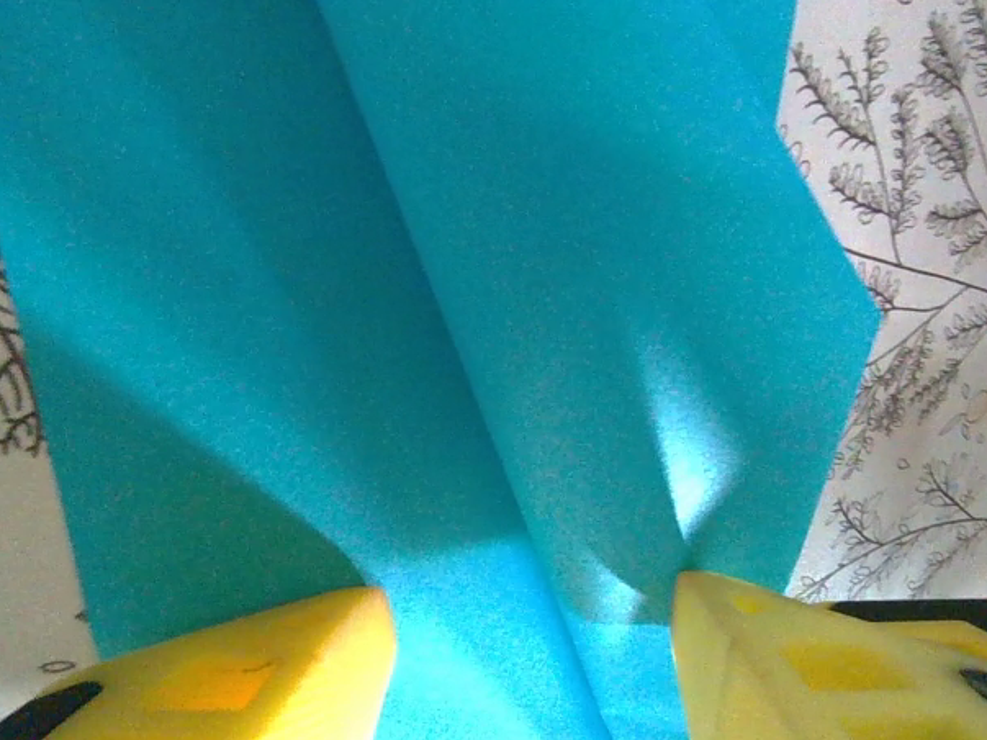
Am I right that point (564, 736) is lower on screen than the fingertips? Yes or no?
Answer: Yes.
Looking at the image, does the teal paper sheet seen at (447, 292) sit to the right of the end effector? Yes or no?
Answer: No.
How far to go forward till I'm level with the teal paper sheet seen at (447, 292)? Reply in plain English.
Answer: The gripper's remaining advance to be level with the teal paper sheet seen at (447, 292) is 0.8 cm.
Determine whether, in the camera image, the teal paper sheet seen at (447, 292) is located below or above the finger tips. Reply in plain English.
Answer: In the camera image, the teal paper sheet seen at (447, 292) is above the finger tips.
